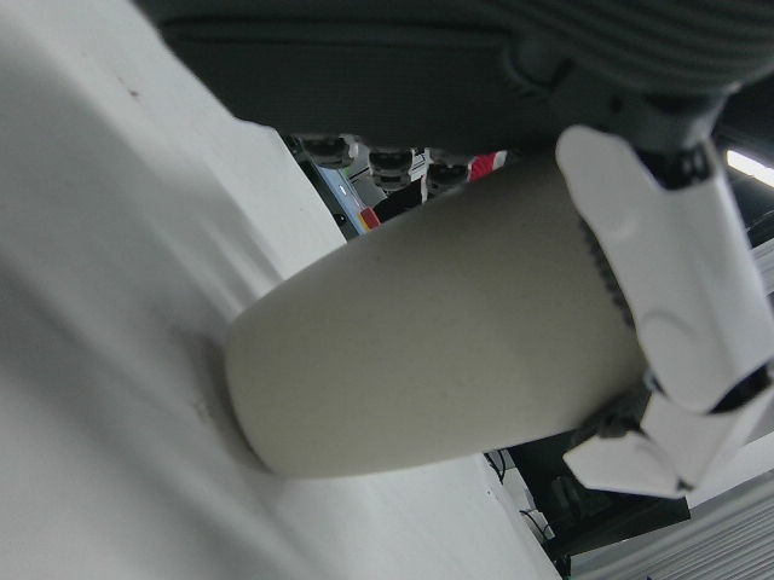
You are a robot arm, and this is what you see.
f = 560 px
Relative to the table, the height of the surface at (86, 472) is 0.0 cm.
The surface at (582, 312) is 9.2 cm above the table.
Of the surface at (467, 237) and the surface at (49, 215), the surface at (467, 237) is higher.
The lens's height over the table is 7.2 cm.
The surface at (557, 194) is 9.9 cm above the table.
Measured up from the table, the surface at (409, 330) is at 6.0 cm.
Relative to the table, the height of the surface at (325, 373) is 3.8 cm.
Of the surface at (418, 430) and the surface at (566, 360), the surface at (566, 360) is higher.
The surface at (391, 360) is 5.4 cm above the table.
